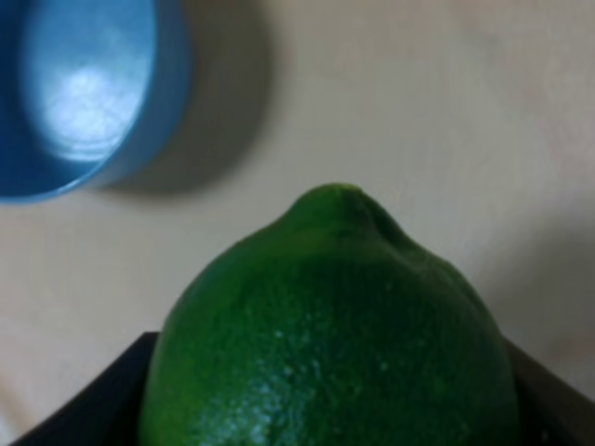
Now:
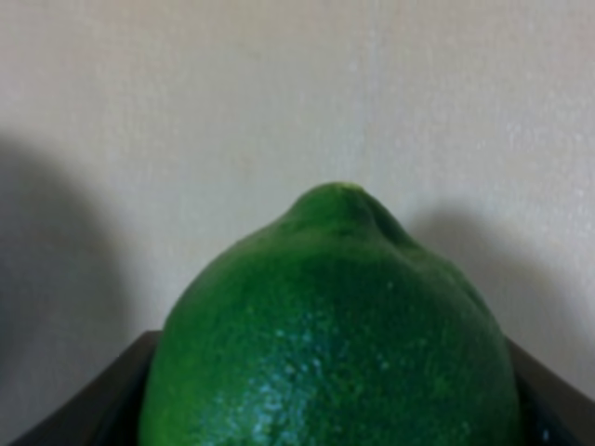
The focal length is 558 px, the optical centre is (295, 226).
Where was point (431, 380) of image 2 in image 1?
on the gripper
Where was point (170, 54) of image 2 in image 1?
out of view
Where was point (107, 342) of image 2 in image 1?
[250, 72]
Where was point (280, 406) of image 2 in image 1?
moved
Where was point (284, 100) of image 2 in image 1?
out of view
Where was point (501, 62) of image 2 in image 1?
out of view
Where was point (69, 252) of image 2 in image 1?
[223, 14]
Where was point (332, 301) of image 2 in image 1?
moved
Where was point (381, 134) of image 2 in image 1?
out of view
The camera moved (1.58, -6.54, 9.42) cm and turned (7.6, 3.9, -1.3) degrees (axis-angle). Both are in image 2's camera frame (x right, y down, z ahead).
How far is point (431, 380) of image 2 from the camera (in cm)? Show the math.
Match in image 1: it moves with the camera, so can't triangulate
Depth ≈ 7.3 cm
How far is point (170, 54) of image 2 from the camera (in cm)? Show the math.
Match in image 1: out of view, so can't triangulate
Depth ≈ 14.9 cm
